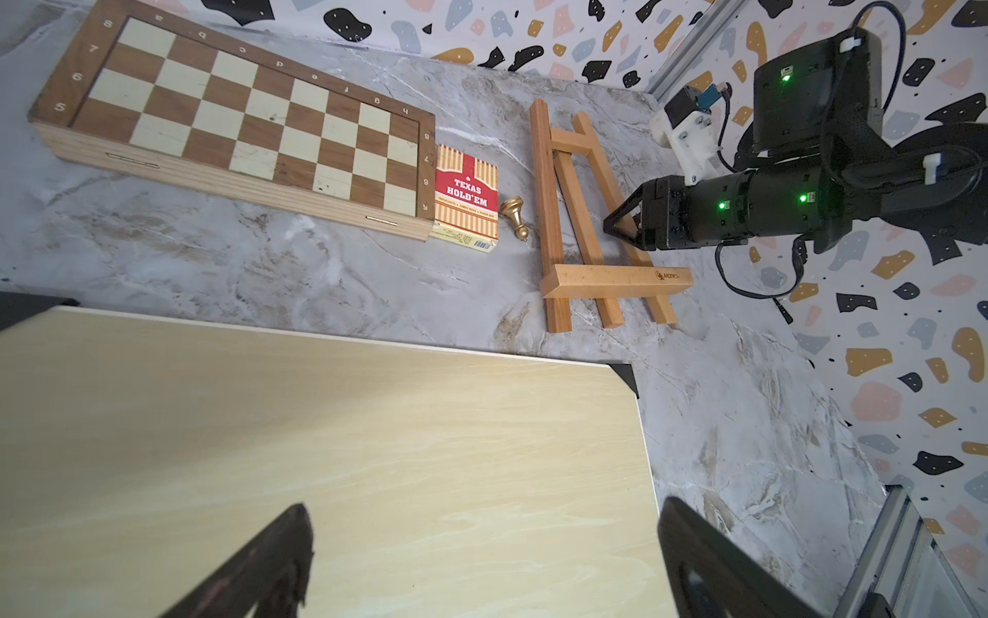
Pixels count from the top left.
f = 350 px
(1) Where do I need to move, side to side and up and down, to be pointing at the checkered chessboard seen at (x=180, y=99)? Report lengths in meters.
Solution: left 0.21; up 0.11
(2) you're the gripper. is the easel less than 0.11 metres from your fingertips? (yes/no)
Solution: no
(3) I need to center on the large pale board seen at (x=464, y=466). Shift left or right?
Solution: left
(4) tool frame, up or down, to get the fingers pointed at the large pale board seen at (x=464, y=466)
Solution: down
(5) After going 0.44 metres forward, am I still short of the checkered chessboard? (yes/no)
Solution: no
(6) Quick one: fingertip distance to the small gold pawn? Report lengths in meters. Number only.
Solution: 0.31
